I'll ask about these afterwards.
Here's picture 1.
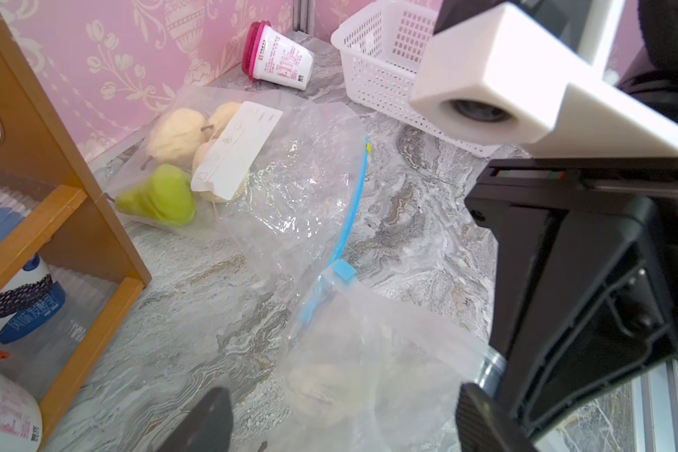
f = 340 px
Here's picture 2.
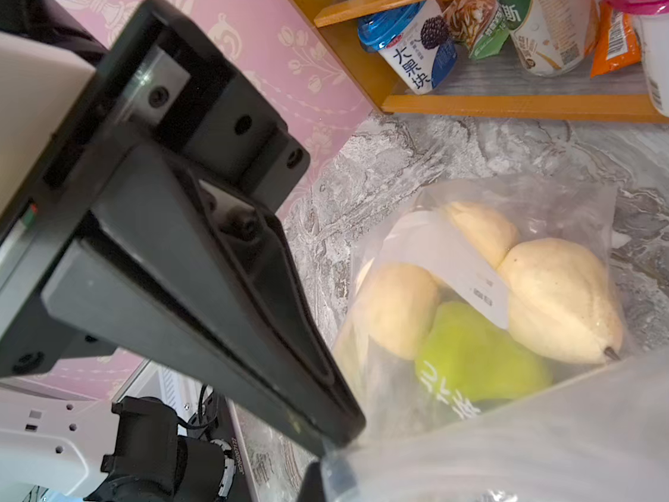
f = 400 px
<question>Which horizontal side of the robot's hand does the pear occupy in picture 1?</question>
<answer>Left.</answer>
